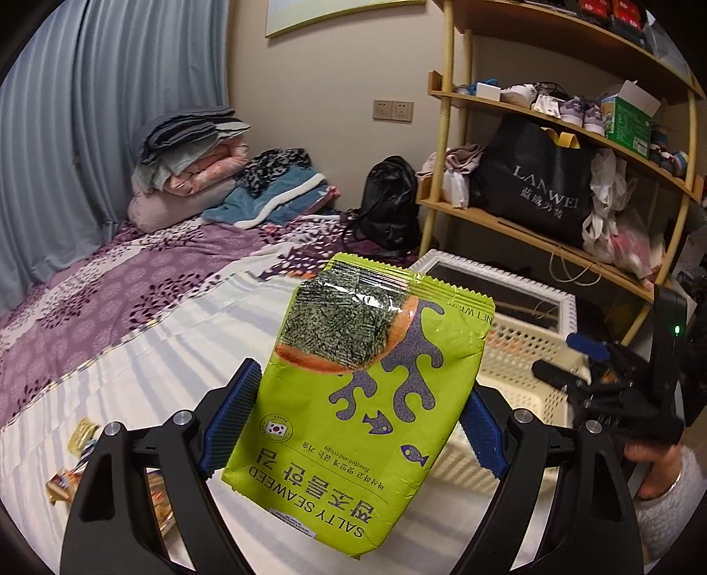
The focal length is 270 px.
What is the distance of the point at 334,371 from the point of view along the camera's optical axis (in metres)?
0.100

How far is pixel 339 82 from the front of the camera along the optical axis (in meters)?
0.930

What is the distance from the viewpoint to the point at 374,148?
39.89 inches

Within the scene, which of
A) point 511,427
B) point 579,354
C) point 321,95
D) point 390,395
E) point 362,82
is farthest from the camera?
point 321,95

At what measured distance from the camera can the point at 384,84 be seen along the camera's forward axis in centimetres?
83.9

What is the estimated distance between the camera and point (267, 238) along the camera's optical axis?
93.9 centimetres

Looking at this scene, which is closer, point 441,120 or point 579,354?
point 579,354

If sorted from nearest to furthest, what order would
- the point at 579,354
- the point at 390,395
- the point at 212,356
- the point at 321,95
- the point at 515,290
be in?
1. the point at 390,395
2. the point at 579,354
3. the point at 212,356
4. the point at 515,290
5. the point at 321,95

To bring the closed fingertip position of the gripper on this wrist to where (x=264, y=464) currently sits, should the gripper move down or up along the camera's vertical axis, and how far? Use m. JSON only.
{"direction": "down", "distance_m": 0.037}

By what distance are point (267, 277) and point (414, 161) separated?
69.4 centimetres

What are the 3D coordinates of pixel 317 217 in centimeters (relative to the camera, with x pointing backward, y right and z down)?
(-111.0, -13.7, -30.3)

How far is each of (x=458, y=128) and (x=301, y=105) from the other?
78.4 cm

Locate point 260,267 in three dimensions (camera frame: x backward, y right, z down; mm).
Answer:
(-780, -267, -68)

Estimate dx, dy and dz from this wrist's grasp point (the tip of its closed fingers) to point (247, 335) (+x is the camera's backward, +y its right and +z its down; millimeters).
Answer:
(-305, -175, 41)

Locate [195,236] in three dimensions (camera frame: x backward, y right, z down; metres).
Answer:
(-0.965, -0.631, -0.219)

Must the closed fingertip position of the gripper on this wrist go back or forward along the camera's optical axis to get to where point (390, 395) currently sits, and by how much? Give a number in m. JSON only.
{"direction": "back", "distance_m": 0.037}

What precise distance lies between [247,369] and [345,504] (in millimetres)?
66

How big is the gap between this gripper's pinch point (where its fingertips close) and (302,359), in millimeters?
34

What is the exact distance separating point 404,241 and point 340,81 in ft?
2.569

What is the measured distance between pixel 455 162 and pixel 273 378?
2.330 ft

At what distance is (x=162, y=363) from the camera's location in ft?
1.239

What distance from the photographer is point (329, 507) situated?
0.266 feet

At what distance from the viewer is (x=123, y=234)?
3.200ft

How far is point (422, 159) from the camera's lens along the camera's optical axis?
0.922 meters

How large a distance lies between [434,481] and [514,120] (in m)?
0.741

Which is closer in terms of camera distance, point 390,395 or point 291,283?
point 390,395

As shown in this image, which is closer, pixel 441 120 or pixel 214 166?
pixel 441 120
